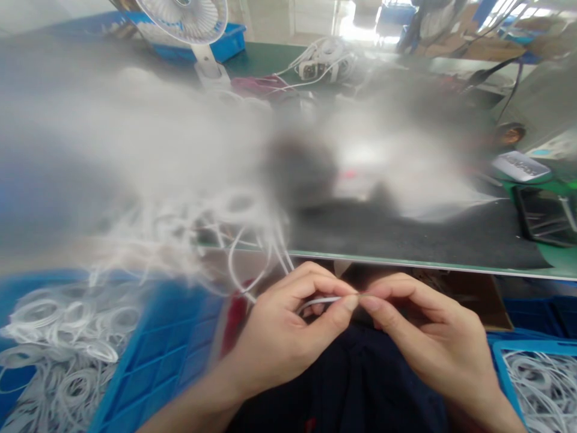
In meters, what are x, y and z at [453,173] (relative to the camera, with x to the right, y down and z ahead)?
(0.337, -0.116, 0.342)

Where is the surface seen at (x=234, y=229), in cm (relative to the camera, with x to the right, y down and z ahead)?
(-8.4, 2.8, 31.7)

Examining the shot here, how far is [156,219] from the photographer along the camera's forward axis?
34.4cm

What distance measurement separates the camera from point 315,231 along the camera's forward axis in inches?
12.16

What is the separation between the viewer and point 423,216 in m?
0.304

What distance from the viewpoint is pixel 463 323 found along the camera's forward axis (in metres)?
0.123

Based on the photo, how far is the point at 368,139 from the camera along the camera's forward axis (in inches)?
16.76

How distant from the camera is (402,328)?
139mm

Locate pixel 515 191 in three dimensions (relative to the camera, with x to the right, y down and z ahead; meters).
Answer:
(0.458, -0.067, 0.319)

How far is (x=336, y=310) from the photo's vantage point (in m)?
0.154

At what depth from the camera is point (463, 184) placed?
1.073 feet

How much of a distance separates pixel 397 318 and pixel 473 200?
0.344 m

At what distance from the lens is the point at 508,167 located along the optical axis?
0.347 metres
